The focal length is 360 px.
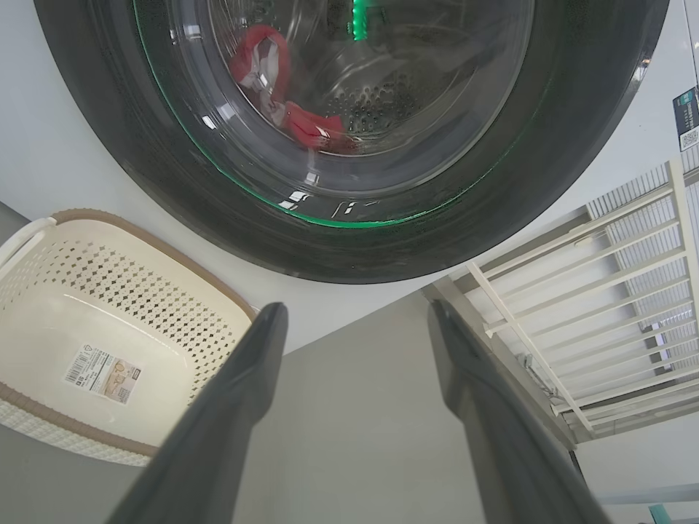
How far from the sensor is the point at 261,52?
416mm

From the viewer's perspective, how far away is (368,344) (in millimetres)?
1055

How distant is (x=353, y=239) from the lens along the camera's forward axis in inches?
16.40

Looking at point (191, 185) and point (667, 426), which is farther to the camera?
point (667, 426)

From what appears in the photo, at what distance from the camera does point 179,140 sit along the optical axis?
1.174ft

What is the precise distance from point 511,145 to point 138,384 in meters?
0.550

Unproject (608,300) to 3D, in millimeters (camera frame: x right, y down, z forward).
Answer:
(1281, 194, 1692)

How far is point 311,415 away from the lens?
72.1cm

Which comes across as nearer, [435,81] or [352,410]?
[435,81]

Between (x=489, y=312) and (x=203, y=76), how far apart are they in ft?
5.948

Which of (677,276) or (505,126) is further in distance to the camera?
(677,276)

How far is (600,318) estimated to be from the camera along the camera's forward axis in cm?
177.7

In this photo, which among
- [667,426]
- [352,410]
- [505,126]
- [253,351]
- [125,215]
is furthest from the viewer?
[667,426]

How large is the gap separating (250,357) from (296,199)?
0.345m

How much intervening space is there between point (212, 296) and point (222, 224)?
155 millimetres

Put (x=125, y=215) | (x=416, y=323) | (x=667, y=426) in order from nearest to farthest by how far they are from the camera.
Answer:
(x=125, y=215) → (x=416, y=323) → (x=667, y=426)

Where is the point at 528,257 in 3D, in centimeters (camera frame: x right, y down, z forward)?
(83.4, -1.5, 163.2)

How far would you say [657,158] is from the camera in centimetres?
38.1

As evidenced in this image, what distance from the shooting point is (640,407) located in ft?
7.388

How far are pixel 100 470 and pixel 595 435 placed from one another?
3.106 meters

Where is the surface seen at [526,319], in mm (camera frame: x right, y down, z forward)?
(922, 306, 1801)

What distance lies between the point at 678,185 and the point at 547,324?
85.7 cm

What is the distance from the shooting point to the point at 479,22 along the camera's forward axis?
1.128ft
